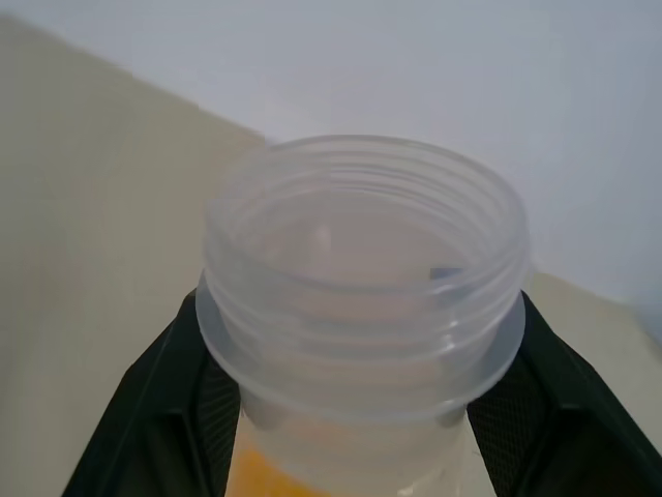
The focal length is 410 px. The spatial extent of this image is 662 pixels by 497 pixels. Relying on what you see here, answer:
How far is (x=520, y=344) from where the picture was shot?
6.8 centimetres

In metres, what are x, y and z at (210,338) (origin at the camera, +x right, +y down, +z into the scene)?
(-0.019, 0.015, 0.068)

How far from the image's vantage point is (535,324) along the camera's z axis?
0.235ft

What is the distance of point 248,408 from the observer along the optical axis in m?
0.077

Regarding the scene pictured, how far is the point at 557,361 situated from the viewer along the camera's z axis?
2.62 inches

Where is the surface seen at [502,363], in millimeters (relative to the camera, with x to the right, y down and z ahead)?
(29, 19, 66)

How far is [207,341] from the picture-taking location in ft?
0.219

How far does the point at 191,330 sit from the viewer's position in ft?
0.222

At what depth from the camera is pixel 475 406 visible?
76 millimetres

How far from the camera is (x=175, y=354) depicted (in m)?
0.064

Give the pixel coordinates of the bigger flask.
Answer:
(362, 300)
